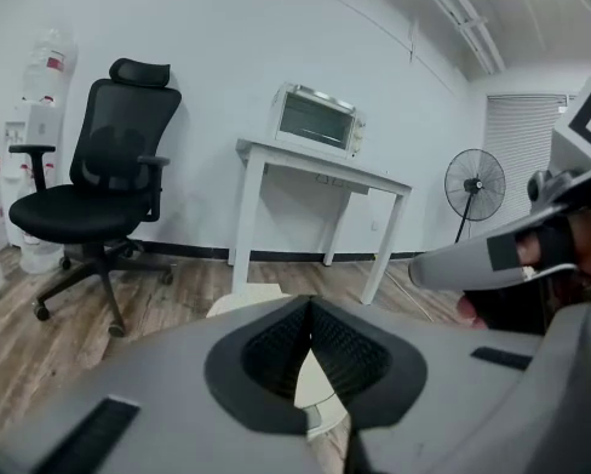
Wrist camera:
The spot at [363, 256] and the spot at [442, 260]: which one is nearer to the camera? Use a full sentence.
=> From the camera's viewpoint, the closer of the spot at [363, 256] and the spot at [442, 260] is the spot at [442, 260].
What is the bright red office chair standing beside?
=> The chair is black, not red; it's beside a water dispenser.
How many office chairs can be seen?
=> One
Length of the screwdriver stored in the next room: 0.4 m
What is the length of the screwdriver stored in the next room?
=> The screwdriver is 0.4 m long.
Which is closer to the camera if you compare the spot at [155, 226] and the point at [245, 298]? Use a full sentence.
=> Comparing the spot at [155, 226] and the point at [245, 298], the smaller distance from the camera belongs to the point at [245, 298].
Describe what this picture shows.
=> A gripper's view of a white-walled room with a wood-look floor, showing an office chair, a table with a small oven on it, and a standing fan.
